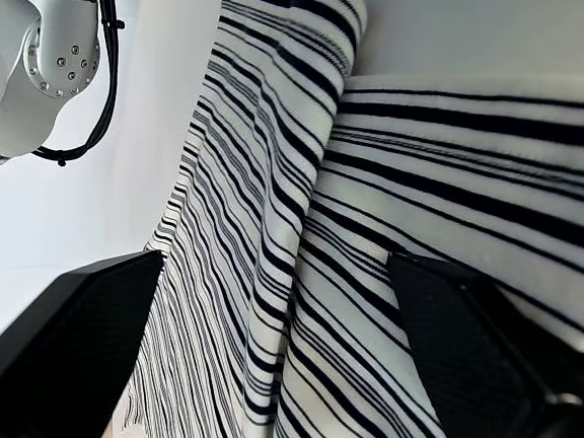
Along the camera's viewing axis, pixel (x=483, y=141) is nine centimetres out.
Looking through the camera, pixel (x=347, y=178) is about eleven centimetres away.
The distance from the camera to pixel (x=141, y=298) is eight centimetres.
The distance between the lens and pixel (x=340, y=394) is eleven centimetres.
From pixel (x=483, y=141) to pixel (x=340, y=394) it is nine centimetres.
The distance from the camera to pixel (x=532, y=148) comes out to eight centimetres.
The distance separating pixel (x=486, y=246) and pixel (x=556, y=81) is roughly four centimetres.
By my estimate, pixel (x=556, y=81) is eight centimetres from the camera.
